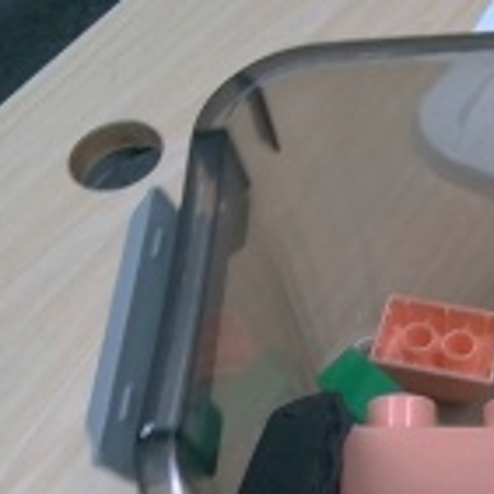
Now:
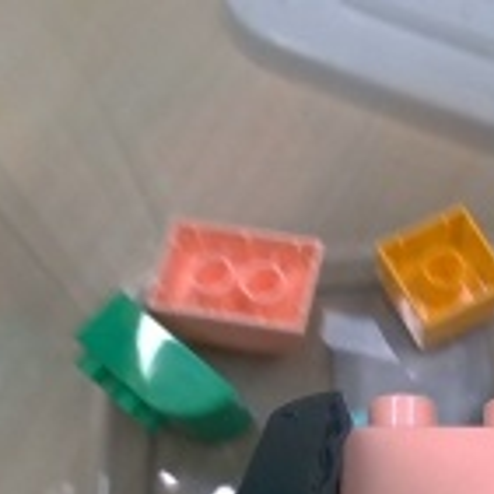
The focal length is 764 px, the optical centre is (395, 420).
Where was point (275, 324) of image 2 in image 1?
[465, 375]
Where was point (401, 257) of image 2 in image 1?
out of view
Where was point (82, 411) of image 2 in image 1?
hidden
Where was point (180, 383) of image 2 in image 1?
hidden
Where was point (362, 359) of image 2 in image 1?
out of view
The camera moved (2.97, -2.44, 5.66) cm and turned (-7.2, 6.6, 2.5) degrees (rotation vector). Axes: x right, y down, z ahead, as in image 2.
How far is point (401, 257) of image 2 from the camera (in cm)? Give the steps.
Same point in image 1: out of view, so can't triangulate
Depth ≈ 24.2 cm
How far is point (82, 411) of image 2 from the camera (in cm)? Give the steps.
Same point in image 1: hidden, so can't triangulate
Depth ≈ 24.6 cm
